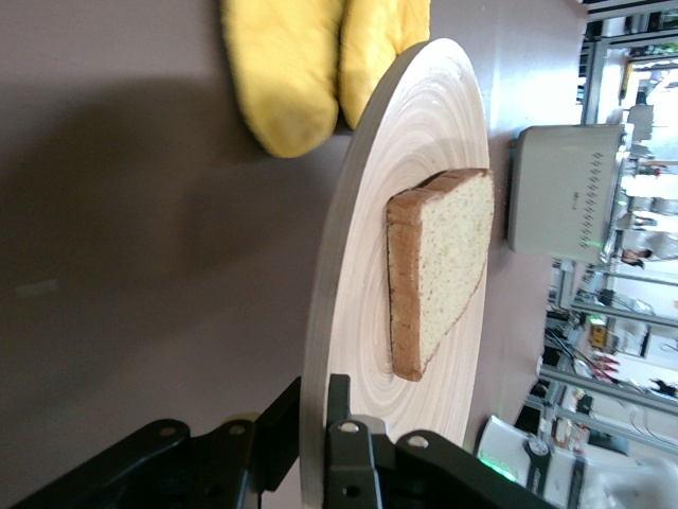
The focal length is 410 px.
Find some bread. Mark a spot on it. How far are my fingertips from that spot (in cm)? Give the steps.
Where the fingertips would meet: pixel (316, 414), depth ≈ 16.4 cm
Bread: pixel (439, 222), depth ≈ 22.5 cm
Forward = object depth - fingertip depth = 22.5 - 16.4 = 6.1 cm
Right of the fingertips ≈ 6.3 cm
Down from the fingertips ≈ -8.2 cm
Straight-line distance = √(forward² + right² + down²) = √(6.1² + 6.3² + (-8.2)²) = 12.0 cm
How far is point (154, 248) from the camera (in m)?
0.231
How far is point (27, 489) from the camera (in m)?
0.196
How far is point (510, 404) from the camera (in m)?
1.205
